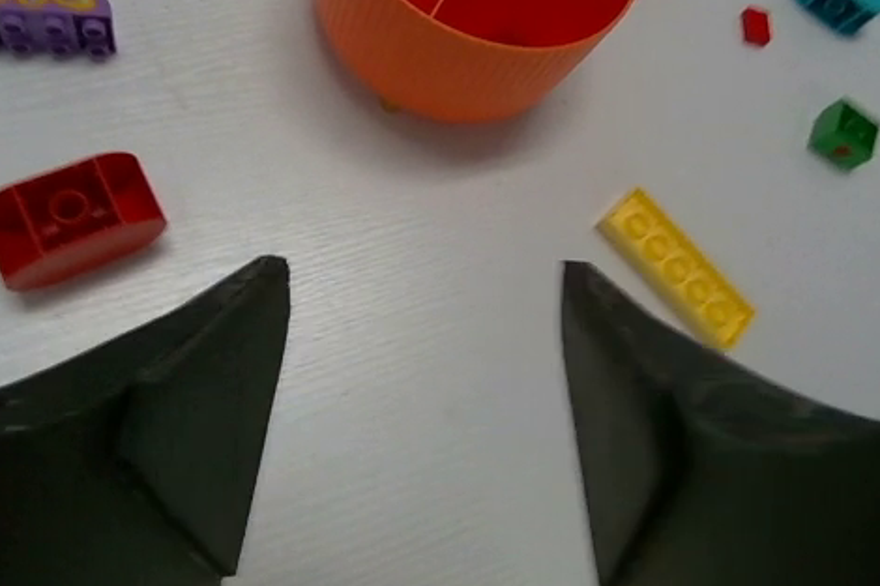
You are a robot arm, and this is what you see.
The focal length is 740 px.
In a per-half count of items, which half's total, left or right, does the red brick located at <70, 218> add to? Left.
Pushed sideways the long way to the frame's border, which border does the red brick located at <70, 218> hit, left or right? Right.
Was the camera aimed too far left to have the purple brick located at <32, 15> centred? No.
Plotting raw top-origin pixel (x, y) centers on a standard y-up chart, which point sits nearer the chart's bottom, the purple brick located at <32, 15> or the red brick located at <70, 218>? The purple brick.
